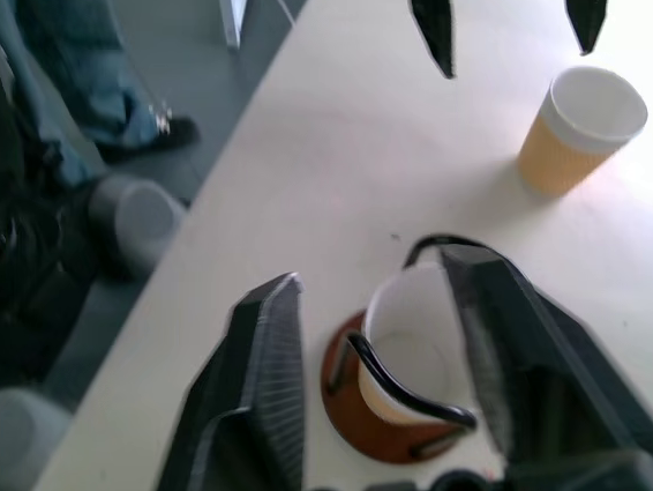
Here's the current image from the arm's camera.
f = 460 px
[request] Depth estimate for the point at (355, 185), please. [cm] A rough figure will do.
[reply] ~37 cm
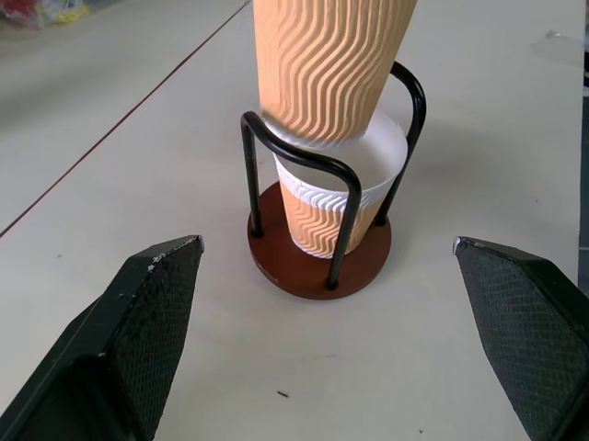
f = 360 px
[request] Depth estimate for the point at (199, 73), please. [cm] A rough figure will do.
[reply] ~35 cm
